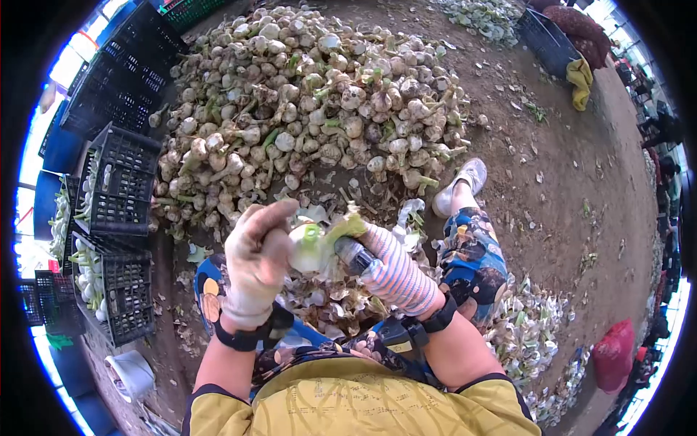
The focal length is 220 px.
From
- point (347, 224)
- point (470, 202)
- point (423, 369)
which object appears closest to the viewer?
point (347, 224)

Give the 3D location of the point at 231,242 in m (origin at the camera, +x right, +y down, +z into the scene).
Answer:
(-0.125, 0.015, 0.199)

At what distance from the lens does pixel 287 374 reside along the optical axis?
0.297 m

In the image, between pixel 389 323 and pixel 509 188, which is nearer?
pixel 389 323

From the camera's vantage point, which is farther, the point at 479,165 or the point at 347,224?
the point at 479,165

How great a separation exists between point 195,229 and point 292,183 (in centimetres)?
37.9

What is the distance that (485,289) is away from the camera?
0.272m

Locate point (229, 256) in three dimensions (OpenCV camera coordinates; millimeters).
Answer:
(-127, 29, 198)

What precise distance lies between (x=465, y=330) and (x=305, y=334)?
27.6cm

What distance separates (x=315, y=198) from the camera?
0.615 metres

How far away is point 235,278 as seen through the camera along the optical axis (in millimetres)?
202

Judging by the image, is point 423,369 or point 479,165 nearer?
point 423,369

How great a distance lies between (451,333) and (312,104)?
570 mm

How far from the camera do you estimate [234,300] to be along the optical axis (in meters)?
0.208

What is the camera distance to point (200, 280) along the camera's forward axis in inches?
14.05

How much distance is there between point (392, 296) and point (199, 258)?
631mm

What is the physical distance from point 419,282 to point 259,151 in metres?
0.529

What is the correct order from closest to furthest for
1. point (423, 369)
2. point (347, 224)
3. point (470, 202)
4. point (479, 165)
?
point (347, 224), point (423, 369), point (470, 202), point (479, 165)

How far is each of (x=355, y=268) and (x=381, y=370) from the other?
0.207m

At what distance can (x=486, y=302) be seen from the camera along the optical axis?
0.884ft

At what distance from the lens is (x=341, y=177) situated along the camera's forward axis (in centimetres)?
62.4

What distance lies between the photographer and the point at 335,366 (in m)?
0.297

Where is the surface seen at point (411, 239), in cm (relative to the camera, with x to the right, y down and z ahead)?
(15.3, 3.3, 60.7)
